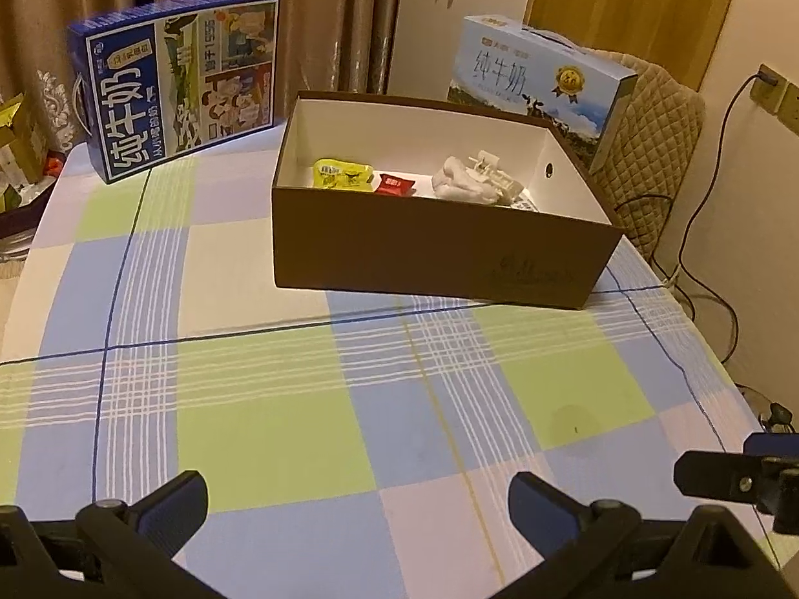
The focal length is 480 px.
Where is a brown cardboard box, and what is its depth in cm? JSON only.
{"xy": [332, 240], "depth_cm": 43.2}
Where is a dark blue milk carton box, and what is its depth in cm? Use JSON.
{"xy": [175, 77], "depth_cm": 52.2}
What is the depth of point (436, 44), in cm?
105.2
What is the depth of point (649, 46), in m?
0.691
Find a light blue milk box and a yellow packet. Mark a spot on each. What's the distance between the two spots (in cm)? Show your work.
Light blue milk box: pixel (516, 68), depth: about 61.8 cm
Yellow packet: pixel (329, 173), depth: about 60.2 cm
Difference in the image plane: about 34.9 cm
Depth difference = 61.8 - 60.2 = 1.6 cm
Straight-line distance = sqrt(difference in the image plane^2 + depth difference^2) = sqrt(34.9^2 + 1.6^2) = 34.9 cm
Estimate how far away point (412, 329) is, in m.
0.464
